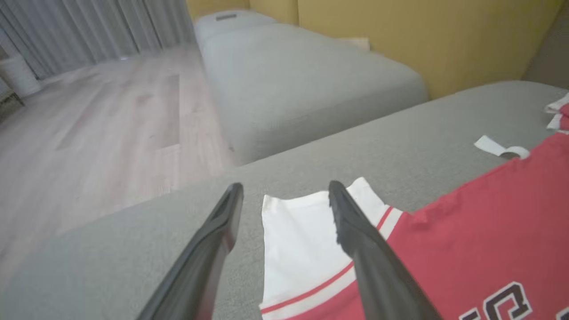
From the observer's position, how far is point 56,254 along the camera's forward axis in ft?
0.892

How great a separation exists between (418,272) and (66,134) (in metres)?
1.916

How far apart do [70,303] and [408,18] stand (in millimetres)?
971

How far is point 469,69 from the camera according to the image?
1.849 ft

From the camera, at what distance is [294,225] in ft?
0.791

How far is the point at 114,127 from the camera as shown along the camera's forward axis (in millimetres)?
1312

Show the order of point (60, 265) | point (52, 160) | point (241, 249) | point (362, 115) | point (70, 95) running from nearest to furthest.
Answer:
point (241, 249) → point (60, 265) → point (362, 115) → point (52, 160) → point (70, 95)

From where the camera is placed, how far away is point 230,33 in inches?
46.21

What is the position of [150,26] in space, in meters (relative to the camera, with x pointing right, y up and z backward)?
(-1.734, 1.866, -2.741)

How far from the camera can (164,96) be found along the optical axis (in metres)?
1.582

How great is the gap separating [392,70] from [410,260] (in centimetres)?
60.5

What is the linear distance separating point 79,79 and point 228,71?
2.646m

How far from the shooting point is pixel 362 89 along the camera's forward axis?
1.841 feet

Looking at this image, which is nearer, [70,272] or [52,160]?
[70,272]

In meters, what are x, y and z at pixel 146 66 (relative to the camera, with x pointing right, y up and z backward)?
(-1.497, 1.120, -2.306)

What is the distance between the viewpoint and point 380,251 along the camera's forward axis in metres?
0.069

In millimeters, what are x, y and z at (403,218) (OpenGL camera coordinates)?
(120, -49, -215)

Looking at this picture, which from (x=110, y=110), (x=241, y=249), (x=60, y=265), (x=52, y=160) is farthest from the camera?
(x=110, y=110)

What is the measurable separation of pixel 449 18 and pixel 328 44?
39.3 centimetres

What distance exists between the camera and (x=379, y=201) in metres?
0.237

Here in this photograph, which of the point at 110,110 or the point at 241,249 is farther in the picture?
the point at 110,110

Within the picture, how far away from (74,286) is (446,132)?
1.755ft
